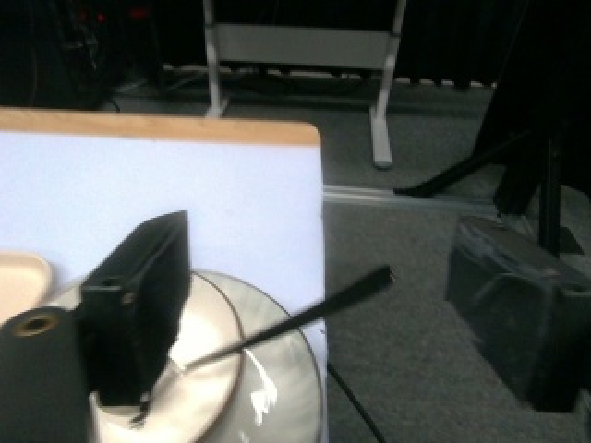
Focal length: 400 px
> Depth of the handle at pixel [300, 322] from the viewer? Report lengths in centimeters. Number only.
17.4
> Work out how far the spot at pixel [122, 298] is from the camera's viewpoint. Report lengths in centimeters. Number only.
6.5
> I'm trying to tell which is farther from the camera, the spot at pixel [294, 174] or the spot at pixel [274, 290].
spot at pixel [294, 174]
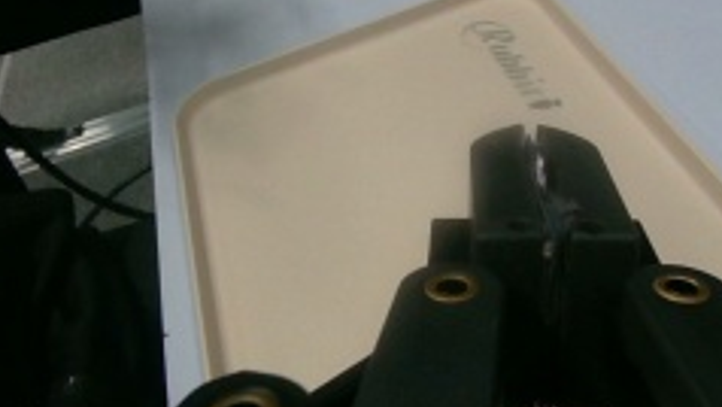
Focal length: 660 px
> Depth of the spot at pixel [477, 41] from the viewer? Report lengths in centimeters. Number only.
43.6
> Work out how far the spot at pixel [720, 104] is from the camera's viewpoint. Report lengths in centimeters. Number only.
35.2
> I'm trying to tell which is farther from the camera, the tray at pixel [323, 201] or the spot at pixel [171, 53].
spot at pixel [171, 53]
